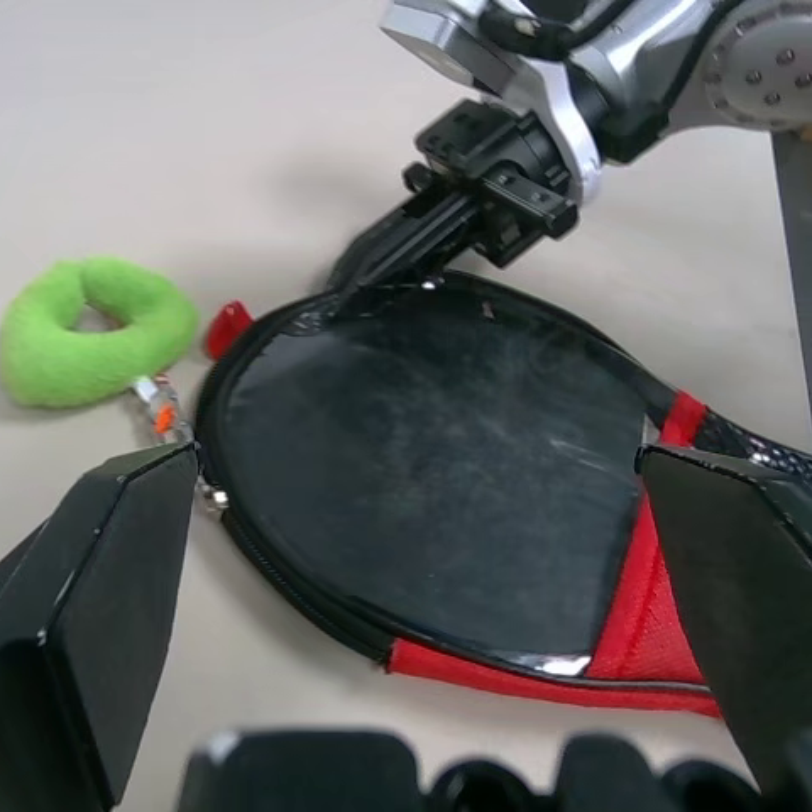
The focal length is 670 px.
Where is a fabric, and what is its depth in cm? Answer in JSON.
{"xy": [53, 364], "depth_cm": 23.1}
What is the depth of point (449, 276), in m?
0.28
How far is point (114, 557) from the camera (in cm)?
7.1
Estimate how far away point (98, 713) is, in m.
0.07
